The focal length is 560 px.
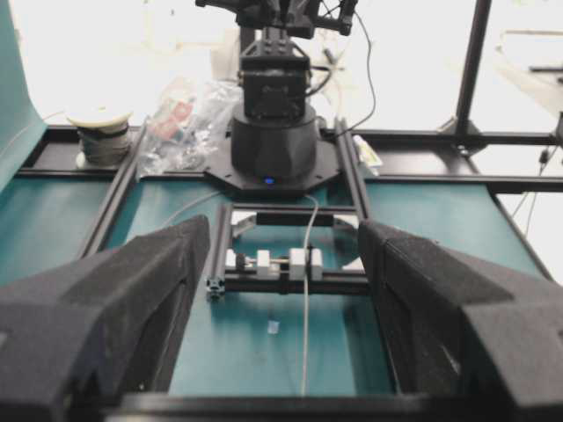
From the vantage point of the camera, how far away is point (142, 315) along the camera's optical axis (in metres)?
0.116

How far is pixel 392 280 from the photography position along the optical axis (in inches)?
5.22

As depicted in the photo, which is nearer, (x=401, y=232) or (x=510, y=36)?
(x=401, y=232)

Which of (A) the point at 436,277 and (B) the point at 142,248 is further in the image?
(B) the point at 142,248

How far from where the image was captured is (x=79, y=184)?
824mm

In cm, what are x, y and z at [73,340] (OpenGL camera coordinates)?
(-3.3, -2.2, -9.1)

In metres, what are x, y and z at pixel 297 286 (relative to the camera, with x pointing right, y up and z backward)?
(0.025, -0.080, -0.567)

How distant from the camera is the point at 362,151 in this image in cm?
90.6

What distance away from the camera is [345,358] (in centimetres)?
51.7

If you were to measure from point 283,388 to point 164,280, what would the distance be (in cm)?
38.7

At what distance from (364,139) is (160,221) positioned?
1.353ft

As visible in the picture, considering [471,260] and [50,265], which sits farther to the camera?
[50,265]

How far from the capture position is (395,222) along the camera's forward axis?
28.68 inches

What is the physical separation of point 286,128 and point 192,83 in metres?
0.273

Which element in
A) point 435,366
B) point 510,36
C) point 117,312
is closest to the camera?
point 117,312

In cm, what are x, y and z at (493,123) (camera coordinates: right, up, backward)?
(43.0, 16.3, -109.0)

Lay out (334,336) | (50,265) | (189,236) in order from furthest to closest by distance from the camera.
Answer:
1. (50,265)
2. (334,336)
3. (189,236)

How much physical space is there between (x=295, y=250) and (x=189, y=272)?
0.422m

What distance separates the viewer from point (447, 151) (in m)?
0.931

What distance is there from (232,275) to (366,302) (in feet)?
0.466

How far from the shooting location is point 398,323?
13.5 cm

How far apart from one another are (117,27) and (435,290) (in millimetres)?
3357

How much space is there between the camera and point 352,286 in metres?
0.567
